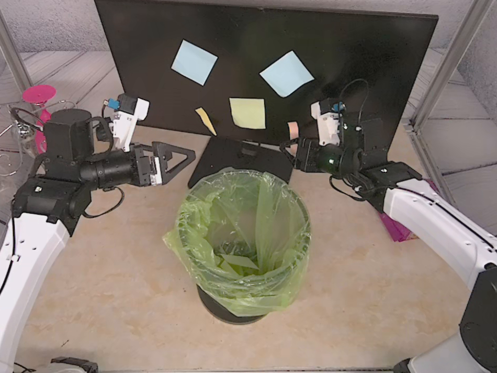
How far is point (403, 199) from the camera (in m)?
0.580
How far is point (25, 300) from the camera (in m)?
0.442
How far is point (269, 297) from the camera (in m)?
0.660
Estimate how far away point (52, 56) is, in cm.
108.9
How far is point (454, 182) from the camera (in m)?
1.105
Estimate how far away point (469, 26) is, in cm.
99.2
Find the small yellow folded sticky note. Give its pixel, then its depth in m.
(202, 114), 0.920 m
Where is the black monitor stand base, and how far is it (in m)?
(222, 153), 1.141 m
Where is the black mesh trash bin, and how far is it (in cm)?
(232, 319), 85.0 cm
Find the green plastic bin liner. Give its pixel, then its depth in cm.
(244, 236), 87.5 cm
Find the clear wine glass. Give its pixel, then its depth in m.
(4, 164), 0.779 m
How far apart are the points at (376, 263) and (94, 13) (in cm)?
84.0
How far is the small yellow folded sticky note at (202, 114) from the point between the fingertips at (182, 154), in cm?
25.0
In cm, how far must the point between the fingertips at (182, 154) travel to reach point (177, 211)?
11.1
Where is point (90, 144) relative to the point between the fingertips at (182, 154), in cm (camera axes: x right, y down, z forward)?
-12.6, -1.5, -11.3
